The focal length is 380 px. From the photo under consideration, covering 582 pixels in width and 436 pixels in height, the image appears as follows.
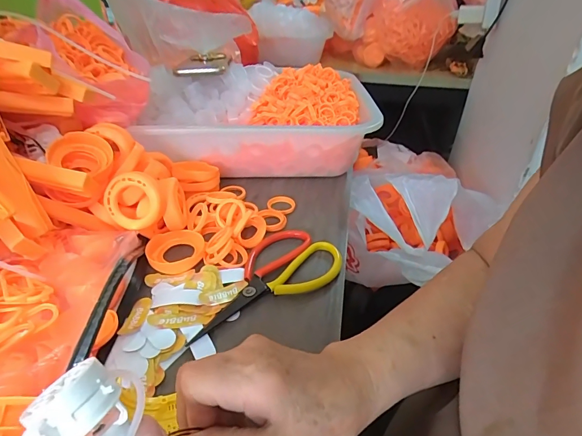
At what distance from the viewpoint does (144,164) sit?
17.40 inches

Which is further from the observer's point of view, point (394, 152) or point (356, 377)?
point (394, 152)

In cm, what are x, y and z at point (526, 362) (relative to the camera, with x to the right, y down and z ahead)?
(11.2, 6.9, 18.1)

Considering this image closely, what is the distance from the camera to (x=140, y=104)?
0.473 m

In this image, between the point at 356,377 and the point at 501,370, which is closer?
the point at 501,370

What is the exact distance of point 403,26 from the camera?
0.955 meters

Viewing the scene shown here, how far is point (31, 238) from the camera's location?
1.076ft

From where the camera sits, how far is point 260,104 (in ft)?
1.846

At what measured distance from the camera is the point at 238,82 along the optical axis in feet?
1.894

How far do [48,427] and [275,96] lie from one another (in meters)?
0.508

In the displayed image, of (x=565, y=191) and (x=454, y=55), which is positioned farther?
(x=454, y=55)

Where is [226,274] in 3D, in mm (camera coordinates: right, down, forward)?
(-65, 57, 384)

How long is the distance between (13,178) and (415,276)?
480 mm

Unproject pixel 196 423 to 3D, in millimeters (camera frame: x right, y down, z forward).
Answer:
(-51, 111, 206)

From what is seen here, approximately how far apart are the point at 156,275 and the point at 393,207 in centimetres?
59.4

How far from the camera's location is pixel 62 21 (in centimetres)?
51.5

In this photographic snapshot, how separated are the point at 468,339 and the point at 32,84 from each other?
40.3cm

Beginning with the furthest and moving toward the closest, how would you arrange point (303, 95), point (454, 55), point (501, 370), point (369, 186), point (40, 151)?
point (454, 55)
point (369, 186)
point (303, 95)
point (40, 151)
point (501, 370)

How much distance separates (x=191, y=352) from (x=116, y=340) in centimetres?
5.9

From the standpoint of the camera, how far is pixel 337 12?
1016 mm

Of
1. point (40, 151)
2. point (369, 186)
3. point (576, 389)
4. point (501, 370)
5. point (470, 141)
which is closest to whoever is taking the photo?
point (576, 389)

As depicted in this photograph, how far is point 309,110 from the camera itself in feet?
1.779

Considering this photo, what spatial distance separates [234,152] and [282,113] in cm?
10.4
